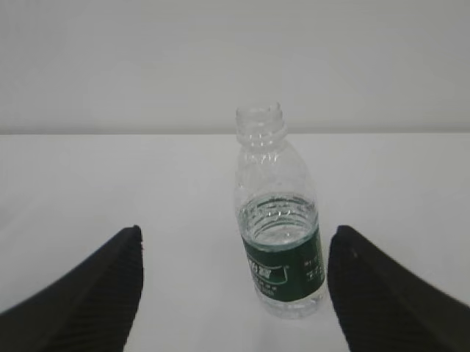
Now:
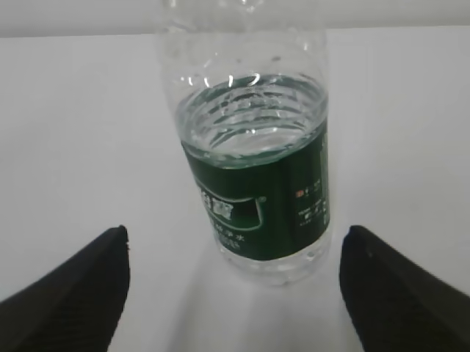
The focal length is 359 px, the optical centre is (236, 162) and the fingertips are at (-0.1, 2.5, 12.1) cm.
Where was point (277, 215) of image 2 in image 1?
[295, 275]
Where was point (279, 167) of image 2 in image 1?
[295, 250]
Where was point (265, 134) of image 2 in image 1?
[286, 229]
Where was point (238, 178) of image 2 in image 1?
[274, 256]
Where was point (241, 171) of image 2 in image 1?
[276, 253]
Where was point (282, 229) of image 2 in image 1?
[297, 283]
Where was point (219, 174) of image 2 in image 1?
[263, 254]
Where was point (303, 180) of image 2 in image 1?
[308, 256]
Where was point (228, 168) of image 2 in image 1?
[268, 251]
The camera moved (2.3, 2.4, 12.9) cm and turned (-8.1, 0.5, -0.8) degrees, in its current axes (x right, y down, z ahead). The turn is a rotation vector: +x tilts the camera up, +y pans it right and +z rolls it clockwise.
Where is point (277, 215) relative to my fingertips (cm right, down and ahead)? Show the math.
In image 1: (295, 275)
Lens distortion: small, but there's too little parallax to triangulate reliably
Depth by eye ≈ 13.9 cm
Right of the camera = (x − centre x) × depth ÷ focal length = (277 − 236) × 13.9 ÷ 359 = 1.6 cm
Down from the camera = (y − centre y) × depth ÷ focal length = (215 − 162) × 13.9 ÷ 359 = 2.1 cm
Offset = (right, down, depth) − fingertips = (1.6, 2.1, 13.9) − (-0.1, 2.5, 12.1) = (1.7, -0.4, 1.8) cm
If I closed now, would that point be between the fingertips? no
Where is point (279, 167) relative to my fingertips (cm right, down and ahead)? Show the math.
In image 1: (295, 250)
Lens distortion: small
Without the rotation = (295, 250) rotated by (8.1, -0.5, 0.8) degrees = (290, 198)
Disparity in y = 198 − 167 = 31 px
Pixels from centre = 198 − 162 = 36 px
Depth = (focal length × move down − pixels from centre × move ahead) ÷ disparity = (359 × 2.4 − 36 × 12.9) ÷ 31 = (861.6 − 464.4) ÷ 31 = 397.2 ÷ 31 = 12.8 cm
Right of the camera = (x − centre x) × depth ÷ focal length = (279 − 236) × 12.8 ÷ 359 = 1.5 cm
Down from the camera = (y − centre y) × depth ÷ focal length = (167 − 162) × 12.8 ÷ 359 = 0.2 cm
Offset = (right, down, depth) − fingertips = (1.5, 0.2, 12.8) − (-0.1, 2.5, 12.1) = (1.6, -2.3, 0.7) cm
If I closed now, would that point be between the fingertips? no
